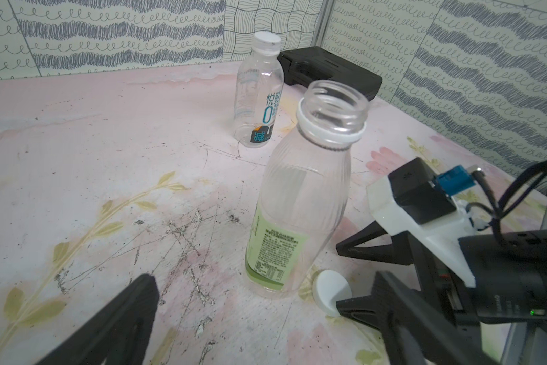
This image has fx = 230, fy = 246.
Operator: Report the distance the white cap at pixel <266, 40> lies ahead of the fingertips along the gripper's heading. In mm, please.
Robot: About 279 mm.
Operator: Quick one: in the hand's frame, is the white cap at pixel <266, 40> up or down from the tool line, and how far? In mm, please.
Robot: You'd move 79 mm up.
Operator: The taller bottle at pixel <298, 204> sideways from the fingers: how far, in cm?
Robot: Just about 2.2 cm to the right.
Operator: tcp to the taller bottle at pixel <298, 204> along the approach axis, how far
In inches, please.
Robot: About 2.2 in along the axis.
